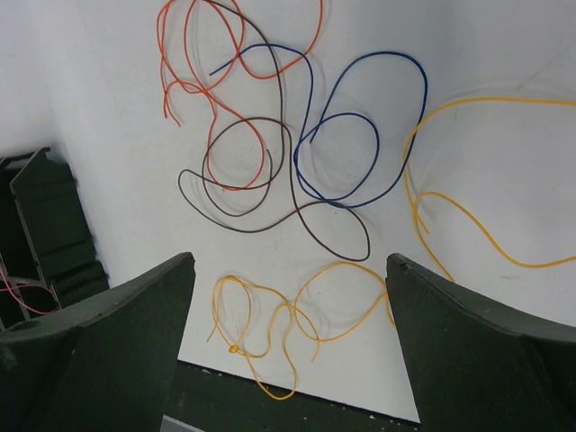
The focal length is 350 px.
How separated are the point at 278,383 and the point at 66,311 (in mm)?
382

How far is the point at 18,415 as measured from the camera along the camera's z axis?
59 millimetres

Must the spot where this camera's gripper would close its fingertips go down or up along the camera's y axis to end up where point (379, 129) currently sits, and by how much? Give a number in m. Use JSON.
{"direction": "up", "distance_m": 0.086}

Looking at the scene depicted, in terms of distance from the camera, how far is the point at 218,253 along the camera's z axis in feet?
1.319

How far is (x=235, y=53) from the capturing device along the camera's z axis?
0.312 meters

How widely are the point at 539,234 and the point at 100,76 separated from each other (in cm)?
46.3

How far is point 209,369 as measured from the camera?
485mm

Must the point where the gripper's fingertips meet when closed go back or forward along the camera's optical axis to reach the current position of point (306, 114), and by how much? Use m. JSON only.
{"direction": "forward", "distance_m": 0.136}

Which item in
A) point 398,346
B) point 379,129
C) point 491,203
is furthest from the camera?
point 398,346

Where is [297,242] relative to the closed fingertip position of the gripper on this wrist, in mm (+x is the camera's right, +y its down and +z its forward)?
(6, 7, 194)

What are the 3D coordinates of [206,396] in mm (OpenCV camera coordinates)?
(-123, 257, 504)

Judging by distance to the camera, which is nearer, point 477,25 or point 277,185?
point 477,25

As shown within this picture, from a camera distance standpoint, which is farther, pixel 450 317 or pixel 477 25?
pixel 477 25

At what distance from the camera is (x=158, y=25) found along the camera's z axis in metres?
0.343

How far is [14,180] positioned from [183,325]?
431 mm

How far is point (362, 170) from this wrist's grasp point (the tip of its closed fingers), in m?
0.162

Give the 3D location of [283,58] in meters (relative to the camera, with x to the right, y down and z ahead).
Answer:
(-0.008, -0.133, 0.292)

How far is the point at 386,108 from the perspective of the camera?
0.870 ft

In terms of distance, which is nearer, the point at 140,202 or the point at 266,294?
the point at 266,294

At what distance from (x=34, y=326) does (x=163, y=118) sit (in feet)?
1.118

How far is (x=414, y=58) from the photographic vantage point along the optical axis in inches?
9.66

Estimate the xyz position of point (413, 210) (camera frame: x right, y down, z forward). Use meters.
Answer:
(0.096, -0.006, 0.278)

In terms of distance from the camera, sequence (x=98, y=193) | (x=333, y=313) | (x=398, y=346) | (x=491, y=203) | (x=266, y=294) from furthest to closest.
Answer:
(x=98, y=193) → (x=266, y=294) → (x=333, y=313) → (x=398, y=346) → (x=491, y=203)

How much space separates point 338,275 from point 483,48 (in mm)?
212

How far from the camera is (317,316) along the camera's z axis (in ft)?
1.185

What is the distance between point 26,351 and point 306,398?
1.318 ft

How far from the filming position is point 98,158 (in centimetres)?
45.6
